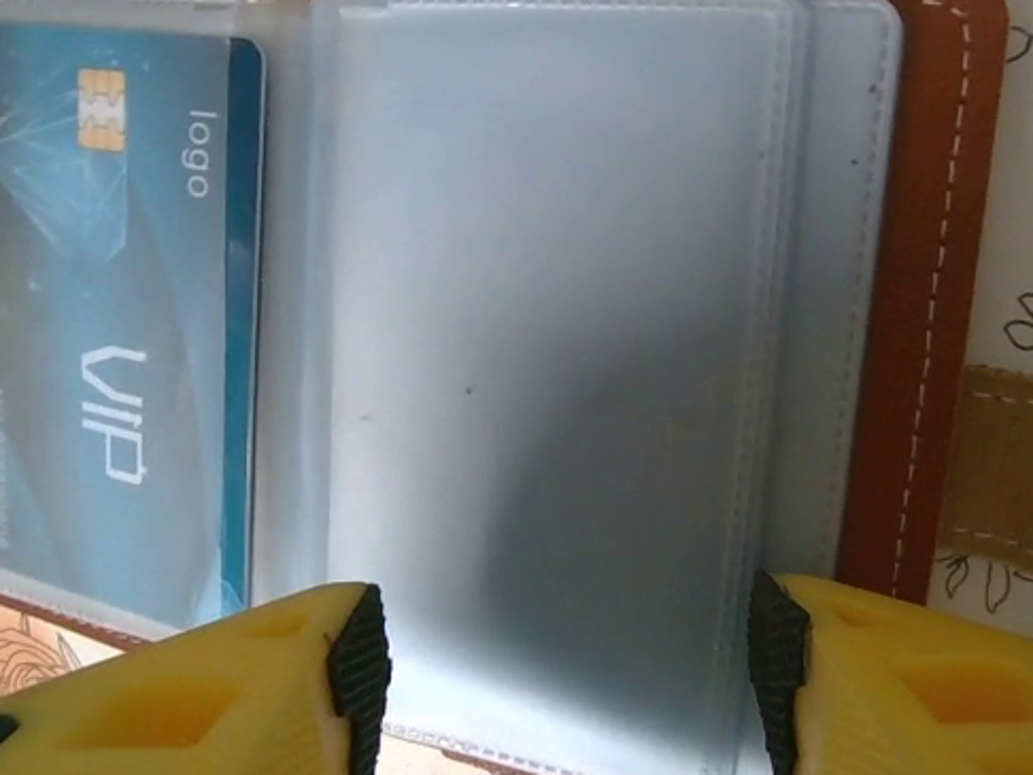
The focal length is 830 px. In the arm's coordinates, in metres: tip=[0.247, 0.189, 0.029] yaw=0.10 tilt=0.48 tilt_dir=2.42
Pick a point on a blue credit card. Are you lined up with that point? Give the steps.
Blue credit card: pixel (107, 323)
Going straight down, the gripper lands at: (594, 581)
Error right in the picture ≈ -0.071 m
Error up in the picture ≈ 0.031 m
Picture right, in the arm's axes = (cos(yaw), sin(yaw)) = (cos(0.10), sin(0.10)) = (0.995, 0.100)
Picture up, in the arm's axes = (-sin(yaw), cos(yaw)) = (-0.100, 0.995)
Move = error right * picture right + error up * picture up = -0.071 * (0.995, 0.100) + 0.031 * (-0.100, 0.995) = (-0.074, 0.024) m
Target = tip + move = (0.247, 0.189) + (-0.074, 0.024) = (0.173, 0.213) m
Distance to move = sqrt((-0.074)^2 + 0.024^2) = 0.078 m
Lined up (within 0.02 m)? 0.078 >= 0.02, so no
